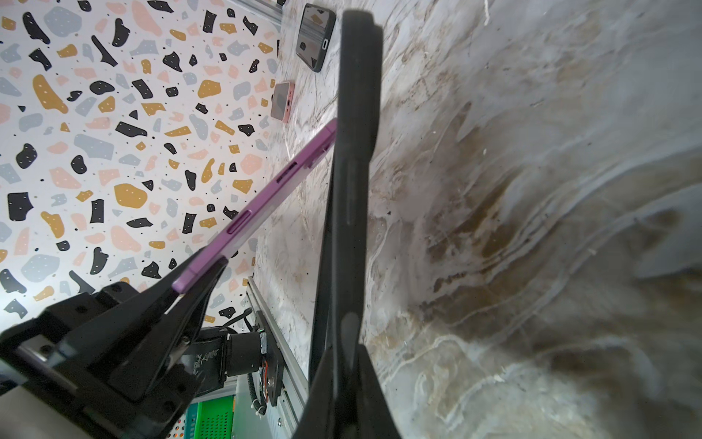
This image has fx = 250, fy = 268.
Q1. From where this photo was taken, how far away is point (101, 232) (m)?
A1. 0.589

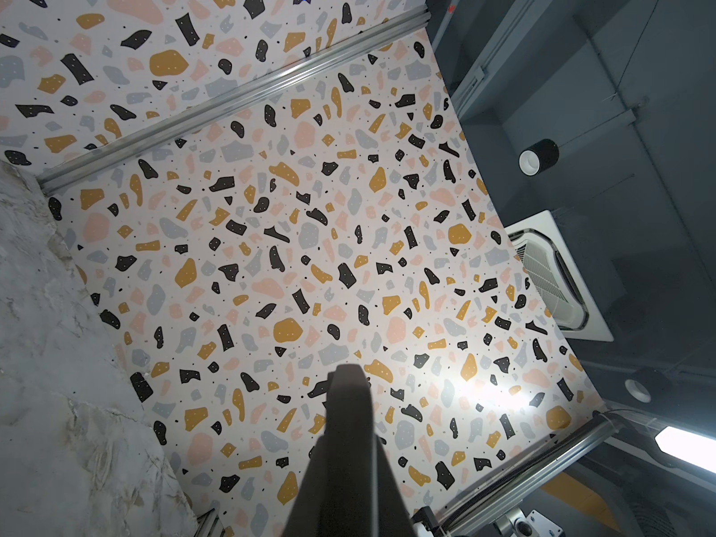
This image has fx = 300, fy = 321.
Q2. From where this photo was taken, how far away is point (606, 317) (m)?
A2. 2.153

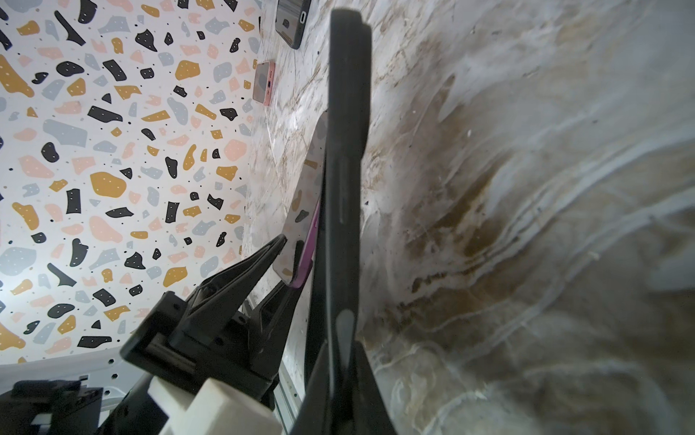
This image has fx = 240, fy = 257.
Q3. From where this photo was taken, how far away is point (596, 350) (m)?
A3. 0.072

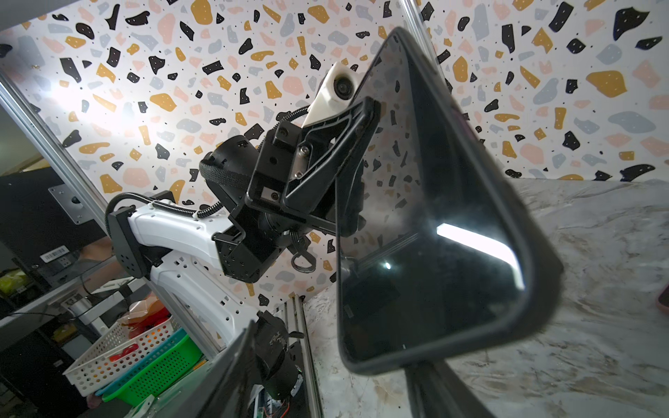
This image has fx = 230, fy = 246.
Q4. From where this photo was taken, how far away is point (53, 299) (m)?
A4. 0.593

